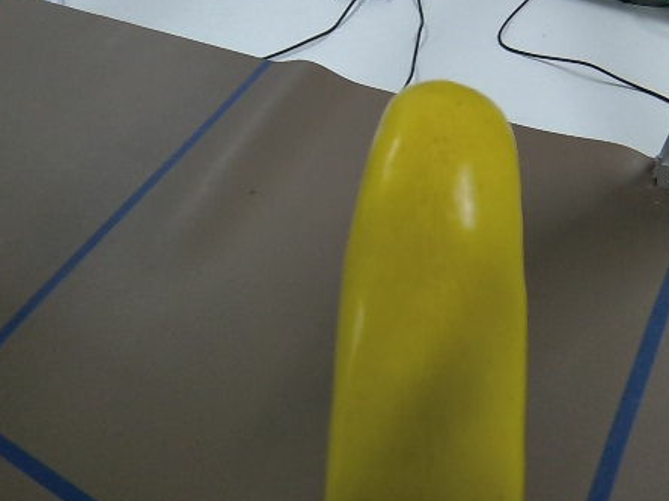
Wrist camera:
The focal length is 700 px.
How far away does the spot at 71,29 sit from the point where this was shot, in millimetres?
760 mm
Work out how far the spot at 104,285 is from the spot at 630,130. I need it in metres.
0.516 m
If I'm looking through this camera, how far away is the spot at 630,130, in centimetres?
68.5 cm
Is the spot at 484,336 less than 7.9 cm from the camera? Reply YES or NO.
NO
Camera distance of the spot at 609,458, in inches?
15.1 in
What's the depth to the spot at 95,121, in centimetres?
64.9 cm
